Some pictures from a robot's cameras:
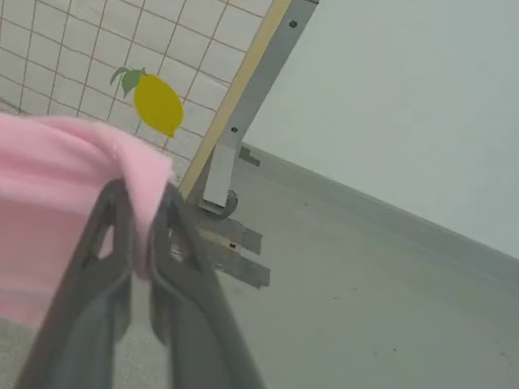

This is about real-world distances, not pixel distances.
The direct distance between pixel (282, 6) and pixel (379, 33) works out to 246 mm.
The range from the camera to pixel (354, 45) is 819 mm.
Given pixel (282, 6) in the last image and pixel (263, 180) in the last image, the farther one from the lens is pixel (263, 180) in the last image.
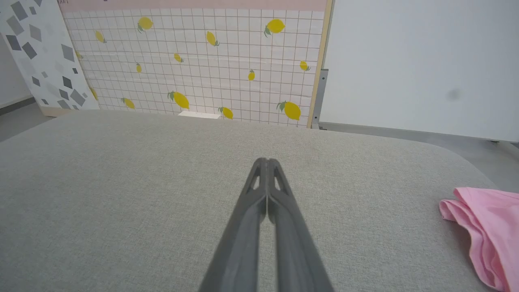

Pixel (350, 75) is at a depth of 1011 mm.
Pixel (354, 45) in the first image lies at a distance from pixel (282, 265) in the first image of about 369 mm.
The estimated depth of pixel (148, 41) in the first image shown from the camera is 649 mm.
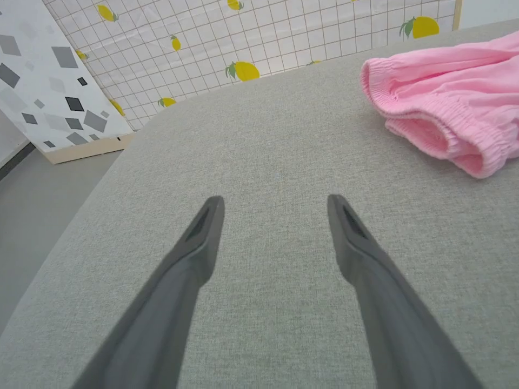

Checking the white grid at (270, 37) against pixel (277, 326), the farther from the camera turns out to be the white grid at (270, 37).
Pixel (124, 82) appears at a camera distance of 1002 mm.
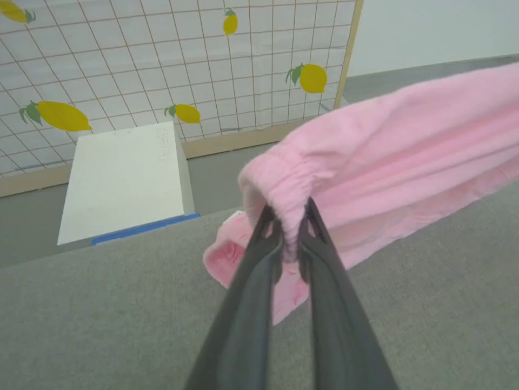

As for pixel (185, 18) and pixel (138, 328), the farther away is pixel (185, 18).
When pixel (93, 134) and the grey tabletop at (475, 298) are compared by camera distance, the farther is pixel (93, 134).
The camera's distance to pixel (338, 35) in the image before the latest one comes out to 820 mm.
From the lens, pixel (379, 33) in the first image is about 804 mm away.
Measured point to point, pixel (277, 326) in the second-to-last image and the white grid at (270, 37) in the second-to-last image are 901 mm apart.
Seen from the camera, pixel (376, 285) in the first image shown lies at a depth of 938 mm.
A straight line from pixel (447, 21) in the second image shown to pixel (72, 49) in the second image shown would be 1818 mm long.
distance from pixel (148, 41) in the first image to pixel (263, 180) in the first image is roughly 424 mm
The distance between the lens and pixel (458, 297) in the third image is 148 mm.
